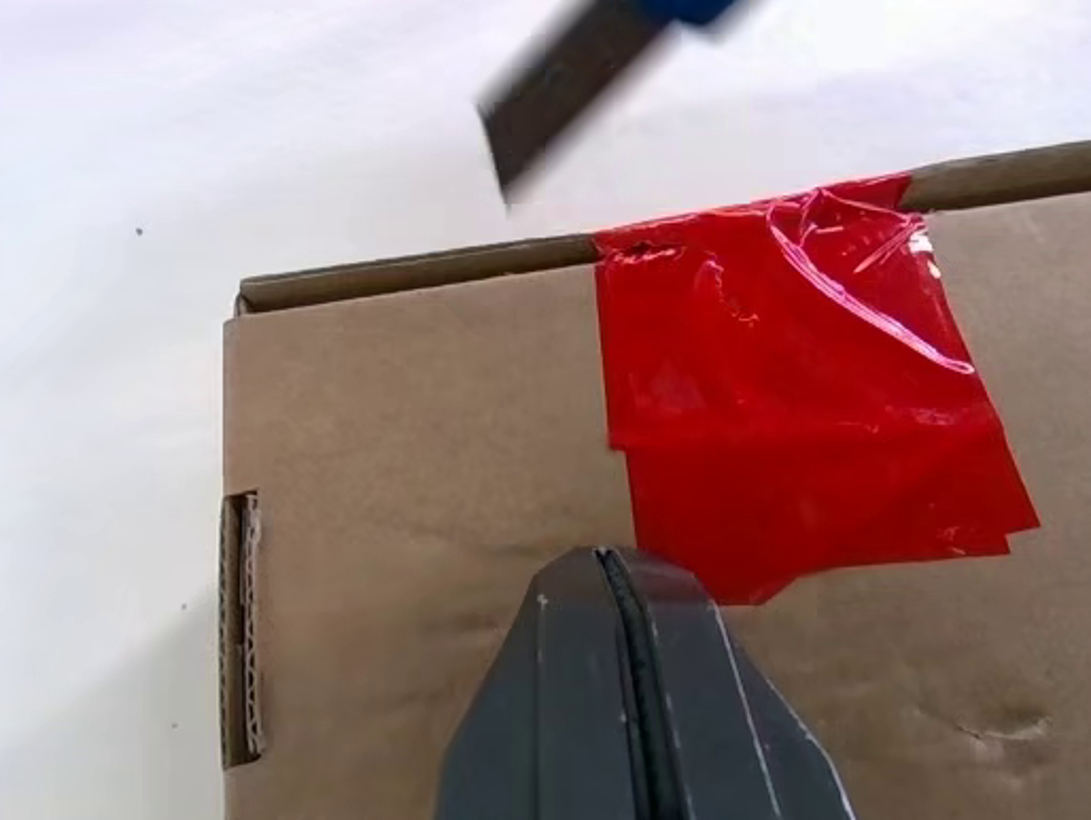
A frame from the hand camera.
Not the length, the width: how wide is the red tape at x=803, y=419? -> 49 mm
